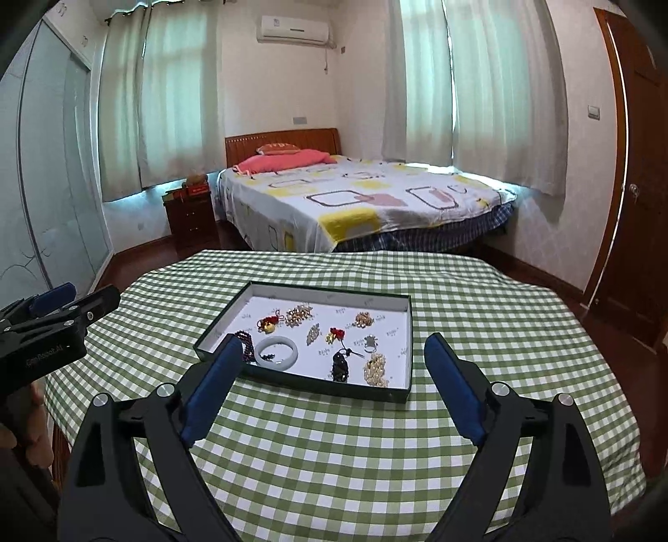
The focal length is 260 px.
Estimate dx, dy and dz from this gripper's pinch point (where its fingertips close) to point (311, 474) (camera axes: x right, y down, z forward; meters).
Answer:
(-0.026, 0.195, 0.092)

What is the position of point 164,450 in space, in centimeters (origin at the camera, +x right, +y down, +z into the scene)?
(-4.7, 5.0, 4.5)

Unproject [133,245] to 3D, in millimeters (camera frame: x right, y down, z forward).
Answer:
(-2110, -251, 2104)

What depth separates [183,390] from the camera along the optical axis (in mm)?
73

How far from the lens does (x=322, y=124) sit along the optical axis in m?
2.774

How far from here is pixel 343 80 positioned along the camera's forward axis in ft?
8.042

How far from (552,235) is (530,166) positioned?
0.476 metres

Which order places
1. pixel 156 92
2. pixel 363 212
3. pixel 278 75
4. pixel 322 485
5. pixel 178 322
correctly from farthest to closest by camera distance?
pixel 278 75 > pixel 156 92 > pixel 363 212 > pixel 178 322 > pixel 322 485

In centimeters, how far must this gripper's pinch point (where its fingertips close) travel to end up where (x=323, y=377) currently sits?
25.4

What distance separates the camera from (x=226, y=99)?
6.882 feet

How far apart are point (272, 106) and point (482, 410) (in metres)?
3.066

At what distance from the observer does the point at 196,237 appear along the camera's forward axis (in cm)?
216.5

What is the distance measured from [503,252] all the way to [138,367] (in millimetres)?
2072

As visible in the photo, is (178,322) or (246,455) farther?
(178,322)

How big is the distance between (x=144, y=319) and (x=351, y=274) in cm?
50.5

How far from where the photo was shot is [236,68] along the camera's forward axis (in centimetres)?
198.0

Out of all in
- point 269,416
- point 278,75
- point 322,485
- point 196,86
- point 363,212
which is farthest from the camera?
point 278,75

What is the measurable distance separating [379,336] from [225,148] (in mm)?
2550

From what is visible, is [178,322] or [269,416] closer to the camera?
[269,416]

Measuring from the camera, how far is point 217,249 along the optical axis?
207.5cm

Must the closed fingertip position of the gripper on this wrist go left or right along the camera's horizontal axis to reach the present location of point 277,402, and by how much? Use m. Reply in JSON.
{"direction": "left", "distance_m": 0.080}

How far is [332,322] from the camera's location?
46.0 centimetres

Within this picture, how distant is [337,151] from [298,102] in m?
0.795

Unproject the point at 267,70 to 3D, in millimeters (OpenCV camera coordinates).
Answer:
(-738, -2218, 2166)

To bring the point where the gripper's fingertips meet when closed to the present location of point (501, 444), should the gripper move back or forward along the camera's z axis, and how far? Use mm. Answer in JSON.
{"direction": "back", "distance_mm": 81}

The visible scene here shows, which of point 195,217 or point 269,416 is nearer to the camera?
point 269,416

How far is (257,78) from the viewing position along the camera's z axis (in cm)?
215.5
